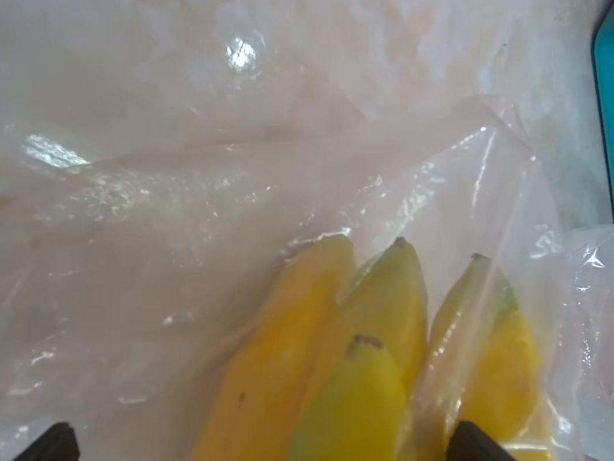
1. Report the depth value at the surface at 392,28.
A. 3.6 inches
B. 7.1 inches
B. 7.1 inches
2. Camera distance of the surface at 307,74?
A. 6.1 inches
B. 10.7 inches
A. 6.1 inches
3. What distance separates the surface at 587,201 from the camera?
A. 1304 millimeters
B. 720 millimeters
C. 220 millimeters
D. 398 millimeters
D. 398 millimeters
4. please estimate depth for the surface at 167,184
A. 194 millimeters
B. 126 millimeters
B. 126 millimeters
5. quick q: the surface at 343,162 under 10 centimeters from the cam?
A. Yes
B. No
B. No
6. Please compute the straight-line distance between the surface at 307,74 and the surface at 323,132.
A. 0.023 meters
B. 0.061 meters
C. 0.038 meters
A. 0.023 meters
